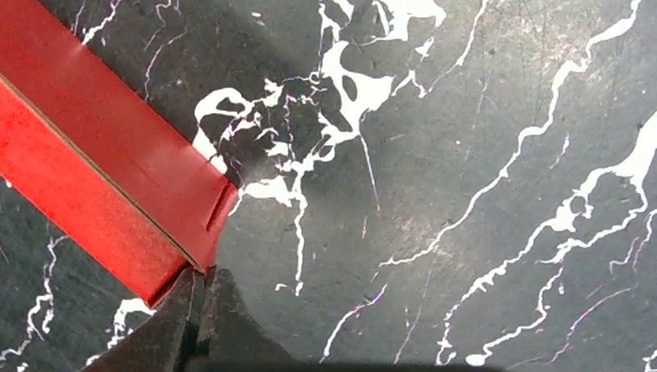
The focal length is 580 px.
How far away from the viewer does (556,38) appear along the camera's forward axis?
0.210m

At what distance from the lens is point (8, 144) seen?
140 millimetres

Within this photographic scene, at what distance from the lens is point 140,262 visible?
0.492 feet

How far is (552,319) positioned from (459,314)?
3.6 centimetres

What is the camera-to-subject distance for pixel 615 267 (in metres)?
0.236

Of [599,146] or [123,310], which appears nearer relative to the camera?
[599,146]

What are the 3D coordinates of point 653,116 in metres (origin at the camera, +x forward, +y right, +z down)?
(0.218, 0.109, -0.023)

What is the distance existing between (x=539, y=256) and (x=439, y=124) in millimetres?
66

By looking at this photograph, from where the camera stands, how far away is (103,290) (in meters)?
0.249

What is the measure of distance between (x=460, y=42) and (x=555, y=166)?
0.057 meters

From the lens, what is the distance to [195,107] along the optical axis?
22.1cm

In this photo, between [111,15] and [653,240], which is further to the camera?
[653,240]

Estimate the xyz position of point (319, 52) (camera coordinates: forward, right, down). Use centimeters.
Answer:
(21.4, -0.4, -4.8)

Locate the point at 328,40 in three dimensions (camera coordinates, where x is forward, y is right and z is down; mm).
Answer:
(212, -1, -52)

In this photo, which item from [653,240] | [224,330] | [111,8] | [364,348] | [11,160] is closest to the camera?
[224,330]

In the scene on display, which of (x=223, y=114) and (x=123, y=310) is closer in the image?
(x=223, y=114)

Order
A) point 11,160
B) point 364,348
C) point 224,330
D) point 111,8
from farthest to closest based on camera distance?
point 364,348
point 111,8
point 11,160
point 224,330

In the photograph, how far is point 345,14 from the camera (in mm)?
209

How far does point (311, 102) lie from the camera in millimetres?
219

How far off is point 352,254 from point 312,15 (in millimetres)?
94

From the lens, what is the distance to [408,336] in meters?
0.249

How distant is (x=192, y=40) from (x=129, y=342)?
148 millimetres

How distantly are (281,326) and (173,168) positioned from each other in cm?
10.1
